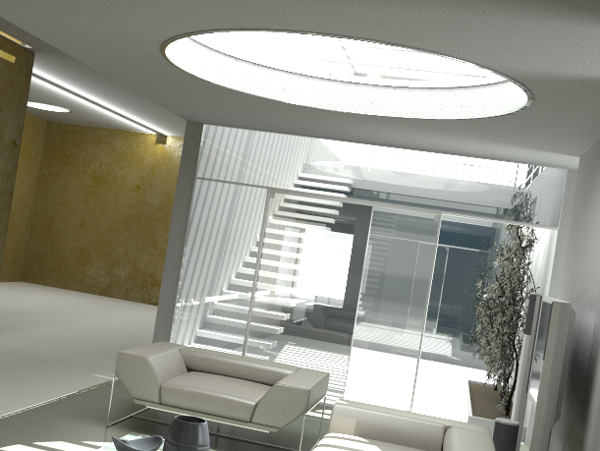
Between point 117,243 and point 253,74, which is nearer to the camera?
point 253,74

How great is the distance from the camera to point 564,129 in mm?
6533

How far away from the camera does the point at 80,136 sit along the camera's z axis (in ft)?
56.2

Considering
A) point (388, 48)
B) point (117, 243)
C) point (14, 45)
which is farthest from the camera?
point (117, 243)

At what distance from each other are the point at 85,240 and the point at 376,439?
40.7 feet

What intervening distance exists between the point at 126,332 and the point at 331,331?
417cm

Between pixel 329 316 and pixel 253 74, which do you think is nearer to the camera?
pixel 253 74

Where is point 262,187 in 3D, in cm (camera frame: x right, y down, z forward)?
(-39, -40, 905)

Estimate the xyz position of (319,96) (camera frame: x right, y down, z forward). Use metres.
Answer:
(0.16, -1.04, 7.11)

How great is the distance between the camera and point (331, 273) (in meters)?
8.90

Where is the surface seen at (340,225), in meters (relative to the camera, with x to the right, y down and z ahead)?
(0.41, 0.00, 8.91)

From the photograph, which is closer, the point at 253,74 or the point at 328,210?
the point at 253,74

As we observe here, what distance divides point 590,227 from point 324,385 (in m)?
2.32

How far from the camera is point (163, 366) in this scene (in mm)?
6571

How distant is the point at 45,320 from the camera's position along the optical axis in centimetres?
1185

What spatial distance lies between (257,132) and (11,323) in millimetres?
4387

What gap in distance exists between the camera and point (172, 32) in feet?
17.0

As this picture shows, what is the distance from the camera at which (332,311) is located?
350 inches

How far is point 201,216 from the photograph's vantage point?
9.21 meters

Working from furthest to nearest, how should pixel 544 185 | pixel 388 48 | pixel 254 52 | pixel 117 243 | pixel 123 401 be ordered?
pixel 117 243
pixel 544 185
pixel 123 401
pixel 254 52
pixel 388 48

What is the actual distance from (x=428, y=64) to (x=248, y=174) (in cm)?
328

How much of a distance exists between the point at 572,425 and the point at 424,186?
3.46 metres

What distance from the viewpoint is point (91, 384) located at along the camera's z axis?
7.92 meters
